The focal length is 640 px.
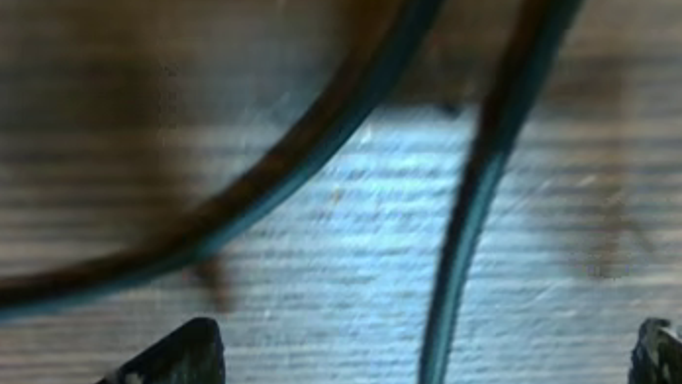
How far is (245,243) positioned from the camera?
0.099 m

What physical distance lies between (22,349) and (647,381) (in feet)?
0.323

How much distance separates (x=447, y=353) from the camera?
112mm

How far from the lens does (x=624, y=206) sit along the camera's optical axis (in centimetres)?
9.2

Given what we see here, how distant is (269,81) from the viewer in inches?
3.28

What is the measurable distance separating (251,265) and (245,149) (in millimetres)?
21

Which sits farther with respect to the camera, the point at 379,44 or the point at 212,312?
the point at 212,312

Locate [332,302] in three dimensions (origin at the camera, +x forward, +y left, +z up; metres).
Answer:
(0.106, 0.001, -0.018)

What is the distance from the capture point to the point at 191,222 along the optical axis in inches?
3.84

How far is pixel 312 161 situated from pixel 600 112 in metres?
0.040

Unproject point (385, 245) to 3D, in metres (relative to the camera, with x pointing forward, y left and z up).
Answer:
(0.098, -0.007, -0.008)

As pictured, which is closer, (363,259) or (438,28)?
(438,28)

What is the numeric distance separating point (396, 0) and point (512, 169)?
3.0 cm

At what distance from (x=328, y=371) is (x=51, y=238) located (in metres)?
0.049

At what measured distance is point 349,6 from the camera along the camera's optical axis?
77 mm

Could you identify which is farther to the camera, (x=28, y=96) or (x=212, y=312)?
(x=212, y=312)

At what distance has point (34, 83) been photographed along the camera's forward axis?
8.6cm

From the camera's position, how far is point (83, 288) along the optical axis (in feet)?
0.347

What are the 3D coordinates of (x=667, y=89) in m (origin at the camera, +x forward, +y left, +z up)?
(0.080, -0.044, 0.014)

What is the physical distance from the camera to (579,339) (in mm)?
109

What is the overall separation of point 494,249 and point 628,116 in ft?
0.095
